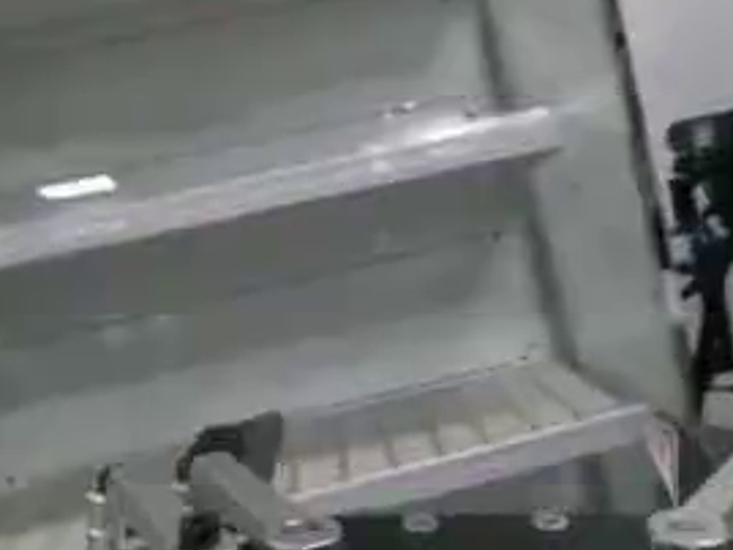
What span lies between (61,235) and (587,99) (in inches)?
24.06

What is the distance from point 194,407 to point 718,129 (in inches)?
33.69

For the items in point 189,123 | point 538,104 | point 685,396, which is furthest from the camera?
point 189,123

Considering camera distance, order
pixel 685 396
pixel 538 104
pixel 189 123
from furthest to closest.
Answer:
1. pixel 189 123
2. pixel 538 104
3. pixel 685 396

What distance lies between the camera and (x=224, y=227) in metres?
1.377

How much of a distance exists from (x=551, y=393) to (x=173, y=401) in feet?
1.850

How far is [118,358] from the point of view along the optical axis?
4.499 ft

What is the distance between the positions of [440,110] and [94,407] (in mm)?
695

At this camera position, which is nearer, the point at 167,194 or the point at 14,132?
the point at 167,194

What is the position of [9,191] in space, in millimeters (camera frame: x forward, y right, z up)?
(1373, -534, 127)

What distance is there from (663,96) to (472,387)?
710mm

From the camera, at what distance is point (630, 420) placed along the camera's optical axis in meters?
1.031

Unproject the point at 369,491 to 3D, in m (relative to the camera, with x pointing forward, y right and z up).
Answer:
(1.025, 0.005, -0.240)

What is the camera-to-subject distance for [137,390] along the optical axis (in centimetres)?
137.4

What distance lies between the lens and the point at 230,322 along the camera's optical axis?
1383mm

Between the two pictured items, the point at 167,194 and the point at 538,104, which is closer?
the point at 167,194

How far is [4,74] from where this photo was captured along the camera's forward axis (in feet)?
4.475

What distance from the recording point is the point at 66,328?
136.4 centimetres

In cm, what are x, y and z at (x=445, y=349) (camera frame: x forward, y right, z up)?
(140.7, 12.4, -11.4)

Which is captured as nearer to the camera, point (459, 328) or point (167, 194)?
point (167, 194)

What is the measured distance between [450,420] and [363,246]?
329mm

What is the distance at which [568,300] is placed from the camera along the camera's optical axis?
1311 millimetres

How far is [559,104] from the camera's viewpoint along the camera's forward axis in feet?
3.721
